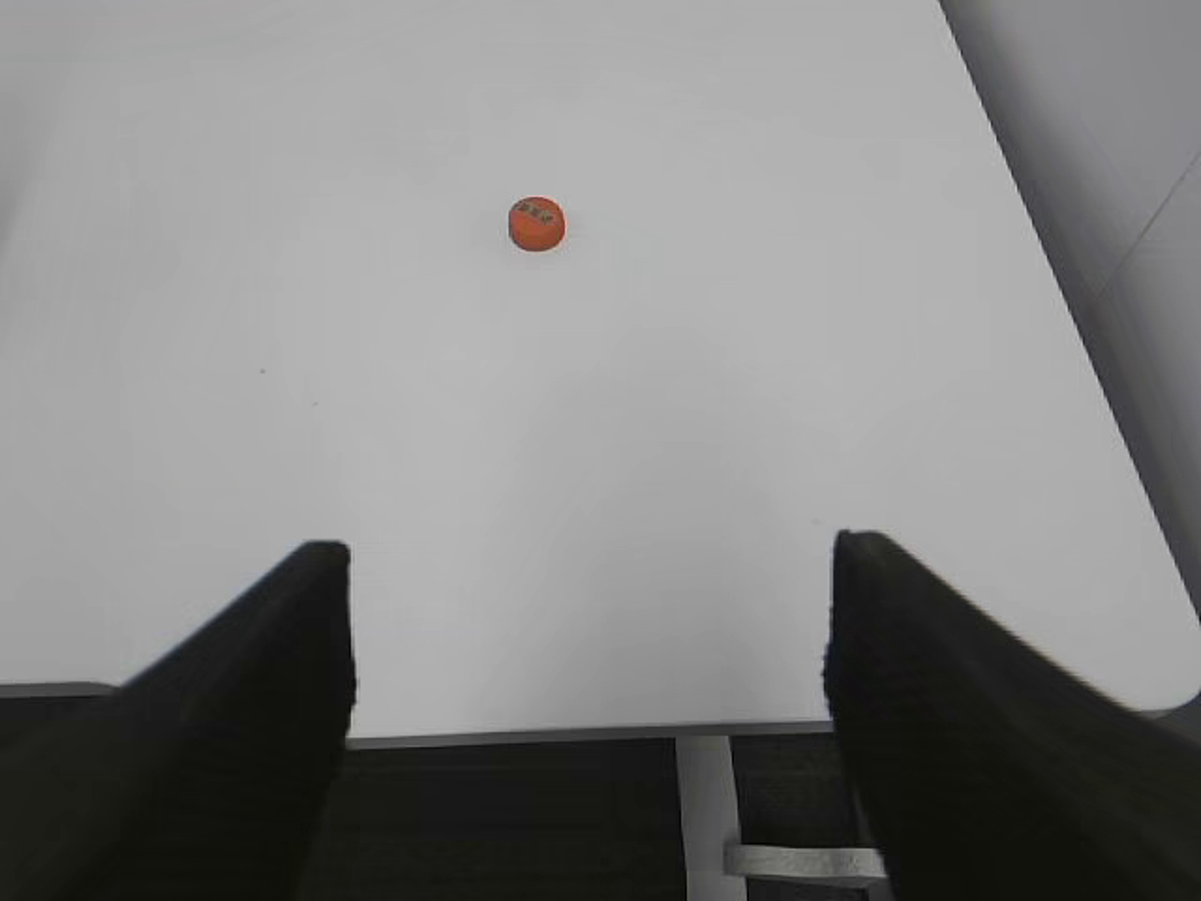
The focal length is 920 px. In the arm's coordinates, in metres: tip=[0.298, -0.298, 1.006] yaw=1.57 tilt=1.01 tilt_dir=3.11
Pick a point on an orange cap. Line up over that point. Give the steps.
Orange cap: pixel (535, 216)
Spot straight below the gripper: (551, 869)
Error right in the picture ≈ -0.013 m
Error up in the picture ≈ 0.299 m
Picture right, in the arm's axes = (cos(yaw), sin(yaw)) = (cos(1.57), sin(1.57)) = (0.001, 1.000)
Picture up, in the arm's axes = (-sin(yaw), cos(yaw)) = (-1.000, 0.001)
Move = error right · picture right + error up · picture up = -0.013 · (0.001, 1.000) + 0.299 · (-1.000, 0.001) = (-0.299, -0.013) m
New position = tip + move = (0.298, -0.298) + (-0.299, -0.013) = (-0.001, -0.311) m
Length of the move = √((-0.299)² + (-0.013)²) = 0.299 m
Lined up to begin with (within 0.02 m)? 0.299 ≥ 0.02, so no
